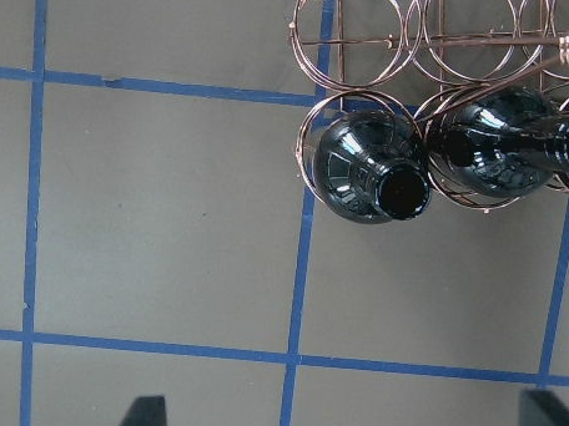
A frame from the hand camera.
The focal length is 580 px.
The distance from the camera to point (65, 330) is 54.3 centimetres.
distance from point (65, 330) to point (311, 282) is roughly 23.1 centimetres
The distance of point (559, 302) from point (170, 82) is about 40.7 centimetres.
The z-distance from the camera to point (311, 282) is 53.2 centimetres.
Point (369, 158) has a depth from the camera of 33.0 centimetres.
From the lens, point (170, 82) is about 50.0 centimetres away.
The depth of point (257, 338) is 54.3 centimetres.
